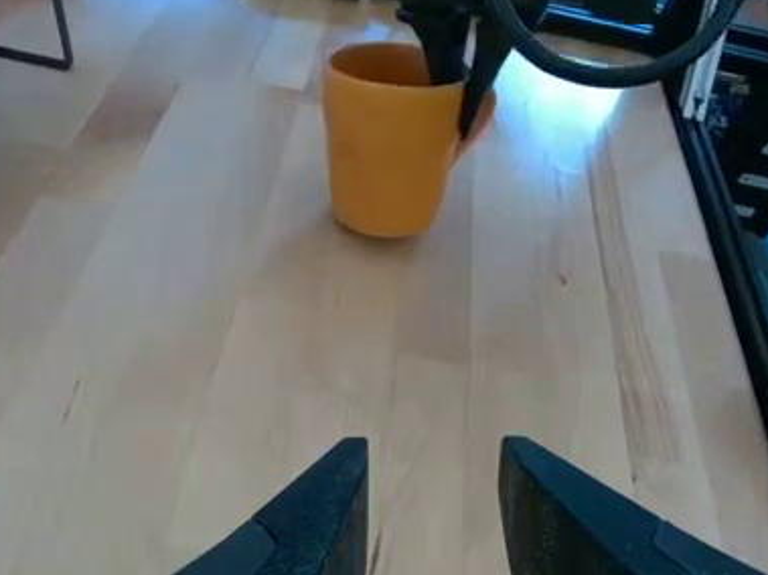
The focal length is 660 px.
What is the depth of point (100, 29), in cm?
54.5
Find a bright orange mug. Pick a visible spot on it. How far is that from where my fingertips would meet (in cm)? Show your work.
Where the fingertips would meet: at (431, 462), depth ≈ 11.0 cm
Bright orange mug: at (398, 146), depth ≈ 38.3 cm
Ahead = object depth − fingertip depth = 38.3 − 11.0 = 27.3 cm
Right of the fingertips ≈ 0.6 cm
Down from the fingertips ≈ -13.7 cm
Distance = √(ahead² + right² + down²) = √(27.3² + 0.6² + (-13.7)²) = 30.6 cm
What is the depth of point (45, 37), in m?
0.52
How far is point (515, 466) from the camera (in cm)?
9.6
